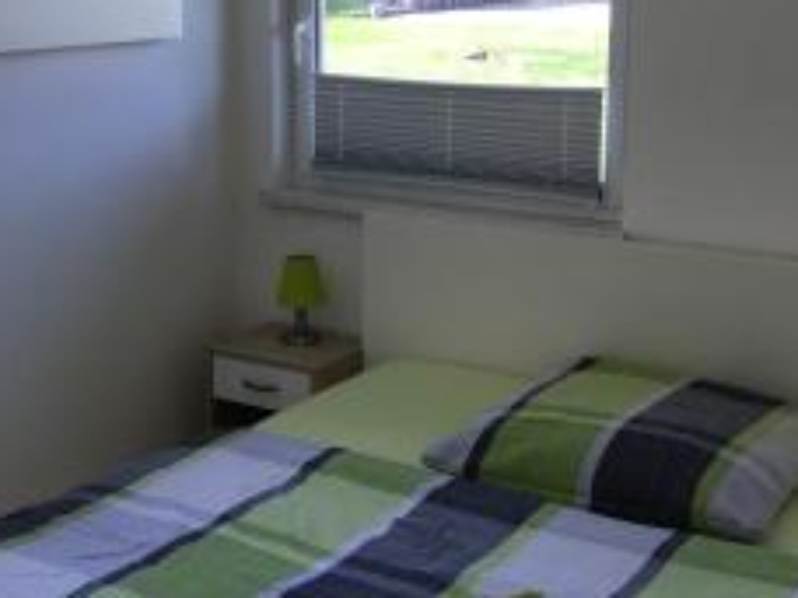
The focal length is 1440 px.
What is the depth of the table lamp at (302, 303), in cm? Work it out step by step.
Endpoints: (300, 252), (300, 345)
Physical size ~ 26.4 cm
Size in the image = 345 - 252 = 93 px
Depth = focal length * physical size / size in the image = 1440 * 26.4 / 93 = 408.8 cm
